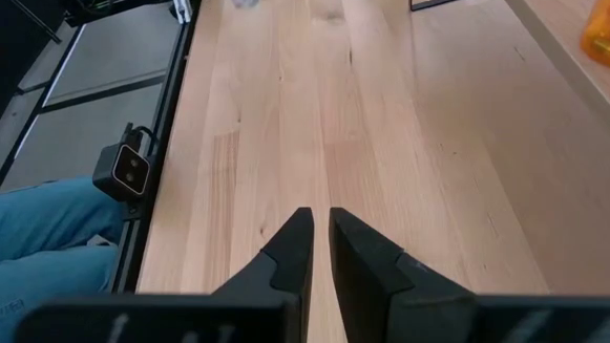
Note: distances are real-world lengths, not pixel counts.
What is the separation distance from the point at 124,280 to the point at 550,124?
1.338 feet

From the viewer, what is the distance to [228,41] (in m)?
0.492

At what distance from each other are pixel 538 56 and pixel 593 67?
0.228 m

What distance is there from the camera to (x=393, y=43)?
40.2 cm

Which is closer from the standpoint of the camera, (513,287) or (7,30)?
(513,287)

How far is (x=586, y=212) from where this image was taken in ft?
0.836

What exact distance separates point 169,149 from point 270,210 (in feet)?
0.540

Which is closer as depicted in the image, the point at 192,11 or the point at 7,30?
the point at 192,11

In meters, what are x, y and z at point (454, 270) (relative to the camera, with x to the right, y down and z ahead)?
(0.109, 0.072, 0.255)

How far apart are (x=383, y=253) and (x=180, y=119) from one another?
40.2 centimetres

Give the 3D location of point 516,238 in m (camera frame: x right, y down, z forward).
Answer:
(0.155, 0.049, 0.257)

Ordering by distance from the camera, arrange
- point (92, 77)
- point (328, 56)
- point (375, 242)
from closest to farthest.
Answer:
point (375, 242)
point (328, 56)
point (92, 77)

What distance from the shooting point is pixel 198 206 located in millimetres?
344

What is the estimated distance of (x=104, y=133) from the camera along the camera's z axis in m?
1.742

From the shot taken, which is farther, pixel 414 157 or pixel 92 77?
pixel 92 77

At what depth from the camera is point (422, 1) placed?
0.430 metres

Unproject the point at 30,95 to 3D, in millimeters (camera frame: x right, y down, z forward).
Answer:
(-1808, -498, 2161)

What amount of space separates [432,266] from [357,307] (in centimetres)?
19.8

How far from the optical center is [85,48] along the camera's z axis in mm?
2331

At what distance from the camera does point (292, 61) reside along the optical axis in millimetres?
430

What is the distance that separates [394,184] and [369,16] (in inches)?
9.93

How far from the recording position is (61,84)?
213.8 centimetres

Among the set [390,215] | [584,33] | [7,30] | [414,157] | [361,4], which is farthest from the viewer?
[7,30]
